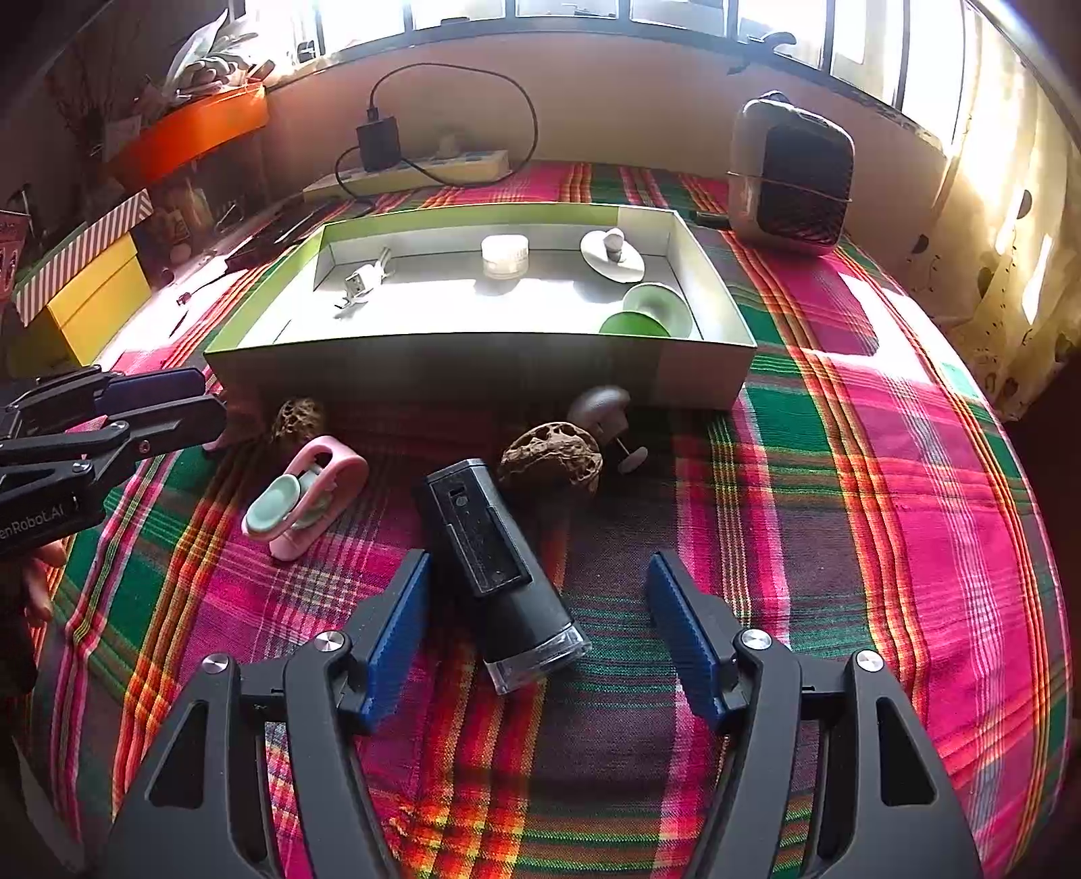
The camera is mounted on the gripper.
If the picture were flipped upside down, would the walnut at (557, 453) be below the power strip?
no
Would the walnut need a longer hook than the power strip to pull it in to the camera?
no
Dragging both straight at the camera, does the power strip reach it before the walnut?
no
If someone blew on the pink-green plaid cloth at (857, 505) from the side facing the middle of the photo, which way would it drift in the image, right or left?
right
